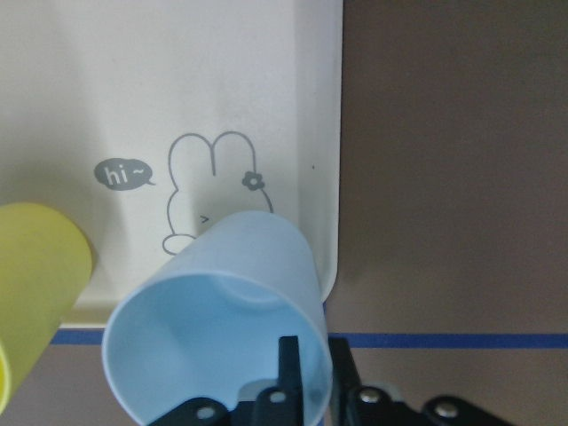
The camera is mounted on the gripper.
> Can you tell how far point (35, 208) is from the camera?
19.8 centimeters
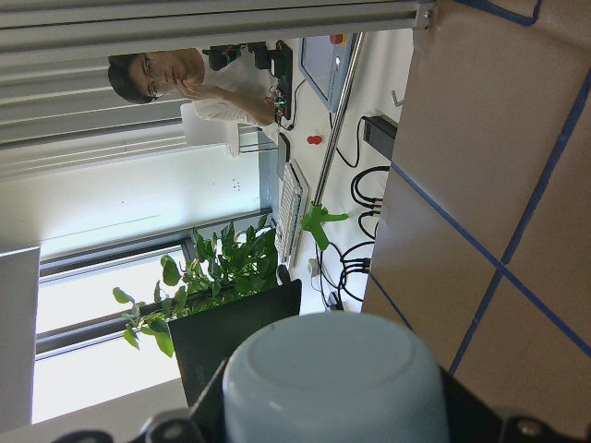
> Can you tell how far point (356, 93) is from the camera?
85.0 centimeters
